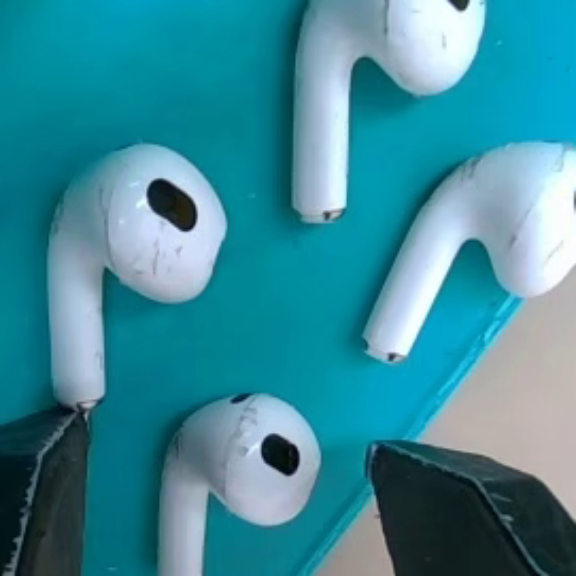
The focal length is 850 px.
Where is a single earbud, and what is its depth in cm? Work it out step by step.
Position in the image: (226, 479)
Edge pixels: (157, 538), (301, 416)
Span in pixels = sqrt((301 - 157)^2 + (538 - 416)^2) = 189 px
True span ≈ 2.3 cm
Depth = focal length * true span / span in pixels = 850 * 2.3 / 189 = 10.3 cm
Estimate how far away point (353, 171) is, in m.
0.094
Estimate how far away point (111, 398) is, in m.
0.099
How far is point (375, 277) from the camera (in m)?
0.099
